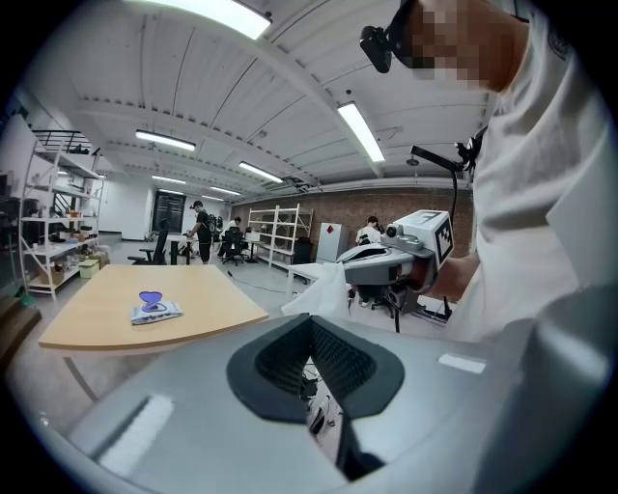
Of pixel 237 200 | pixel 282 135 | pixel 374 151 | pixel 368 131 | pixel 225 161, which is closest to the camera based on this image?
pixel 368 131

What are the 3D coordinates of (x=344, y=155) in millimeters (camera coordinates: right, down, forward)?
(770, -1896, 2808)

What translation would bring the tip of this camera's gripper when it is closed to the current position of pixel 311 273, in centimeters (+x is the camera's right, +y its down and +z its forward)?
(2.8, 31.0, 163.4)

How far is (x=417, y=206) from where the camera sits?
2.710 m

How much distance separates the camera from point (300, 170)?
12.590 ft

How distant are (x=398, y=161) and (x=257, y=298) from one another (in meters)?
3.928

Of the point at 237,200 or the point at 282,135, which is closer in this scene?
the point at 282,135

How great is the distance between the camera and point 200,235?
2.890 meters

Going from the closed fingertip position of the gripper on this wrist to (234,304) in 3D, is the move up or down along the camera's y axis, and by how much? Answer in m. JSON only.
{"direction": "down", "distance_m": 0.288}

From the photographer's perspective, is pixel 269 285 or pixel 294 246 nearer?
pixel 269 285

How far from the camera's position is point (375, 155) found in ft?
6.551

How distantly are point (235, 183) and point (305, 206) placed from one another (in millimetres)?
3080

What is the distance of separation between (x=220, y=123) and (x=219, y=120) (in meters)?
0.089

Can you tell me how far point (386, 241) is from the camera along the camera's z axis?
22.5cm

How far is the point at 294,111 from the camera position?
1710 mm

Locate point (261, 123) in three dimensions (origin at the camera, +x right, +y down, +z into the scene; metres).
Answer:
(-0.814, -2.071, 2.027)

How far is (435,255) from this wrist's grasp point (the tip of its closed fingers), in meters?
0.173

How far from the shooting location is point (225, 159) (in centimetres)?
347.6

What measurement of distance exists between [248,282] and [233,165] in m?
3.493

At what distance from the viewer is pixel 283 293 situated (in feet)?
9.548

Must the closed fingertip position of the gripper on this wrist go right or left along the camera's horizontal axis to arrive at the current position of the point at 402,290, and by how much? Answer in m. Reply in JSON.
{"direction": "right", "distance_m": 0.135}

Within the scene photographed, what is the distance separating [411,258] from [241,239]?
16.151 ft

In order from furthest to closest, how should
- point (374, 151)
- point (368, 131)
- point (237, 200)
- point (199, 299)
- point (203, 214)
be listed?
1. point (237, 200)
2. point (203, 214)
3. point (374, 151)
4. point (368, 131)
5. point (199, 299)

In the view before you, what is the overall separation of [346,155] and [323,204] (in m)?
1.760

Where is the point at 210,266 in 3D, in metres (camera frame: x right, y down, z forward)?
(-0.951, 0.226, 1.260)

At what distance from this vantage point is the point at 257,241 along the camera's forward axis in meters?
4.964

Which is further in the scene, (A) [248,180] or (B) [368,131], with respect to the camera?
(A) [248,180]
